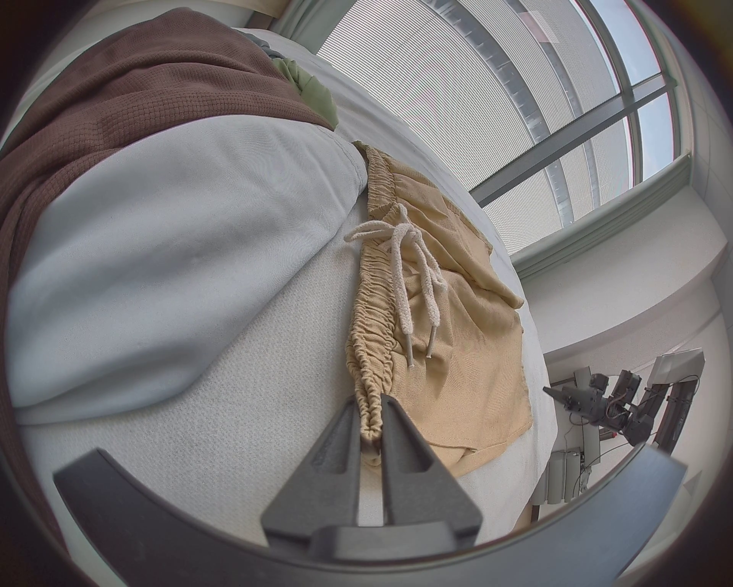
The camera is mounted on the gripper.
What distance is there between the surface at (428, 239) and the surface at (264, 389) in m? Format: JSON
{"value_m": 0.166}

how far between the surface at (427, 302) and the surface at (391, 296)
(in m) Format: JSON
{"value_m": 0.025}

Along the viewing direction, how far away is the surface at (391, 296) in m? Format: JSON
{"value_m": 0.124}

